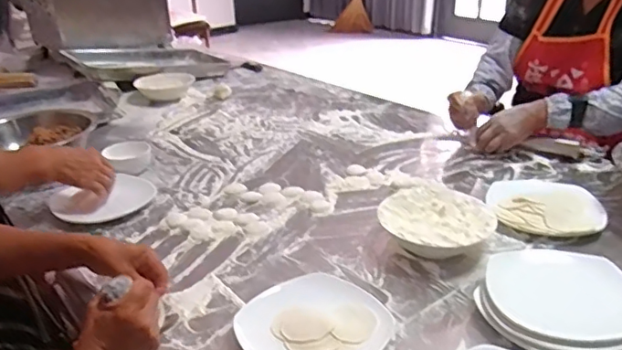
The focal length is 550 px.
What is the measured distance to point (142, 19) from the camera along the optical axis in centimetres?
191.3

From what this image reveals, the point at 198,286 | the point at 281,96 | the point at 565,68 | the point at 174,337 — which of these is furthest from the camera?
the point at 281,96

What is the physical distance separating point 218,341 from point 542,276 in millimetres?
407

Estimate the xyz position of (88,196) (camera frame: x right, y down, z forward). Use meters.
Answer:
(-0.407, 0.039, 0.999)

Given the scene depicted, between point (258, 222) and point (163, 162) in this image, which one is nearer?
point (258, 222)

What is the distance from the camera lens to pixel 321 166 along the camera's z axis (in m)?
1.134

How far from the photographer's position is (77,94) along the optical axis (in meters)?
1.608

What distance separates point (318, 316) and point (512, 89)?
2.859 ft

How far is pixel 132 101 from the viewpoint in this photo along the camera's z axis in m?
1.568

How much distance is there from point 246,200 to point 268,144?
0.272 metres

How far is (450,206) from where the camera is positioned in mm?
877

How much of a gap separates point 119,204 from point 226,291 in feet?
1.095

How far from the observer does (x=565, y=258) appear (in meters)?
0.682

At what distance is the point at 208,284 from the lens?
785 mm

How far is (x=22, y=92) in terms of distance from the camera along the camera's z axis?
1616 mm

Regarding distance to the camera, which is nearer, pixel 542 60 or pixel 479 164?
pixel 479 164

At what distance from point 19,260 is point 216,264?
10.54 inches

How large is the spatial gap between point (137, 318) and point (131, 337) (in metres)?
0.024

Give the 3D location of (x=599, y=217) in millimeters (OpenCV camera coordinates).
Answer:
(452, 68, 880)

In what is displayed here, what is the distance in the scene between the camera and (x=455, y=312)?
2.353 ft

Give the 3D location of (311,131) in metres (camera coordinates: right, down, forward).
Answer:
(0.001, -0.102, 1.318)

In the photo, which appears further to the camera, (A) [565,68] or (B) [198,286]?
(A) [565,68]

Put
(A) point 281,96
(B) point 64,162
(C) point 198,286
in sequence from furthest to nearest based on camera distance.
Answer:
(A) point 281,96 → (B) point 64,162 → (C) point 198,286
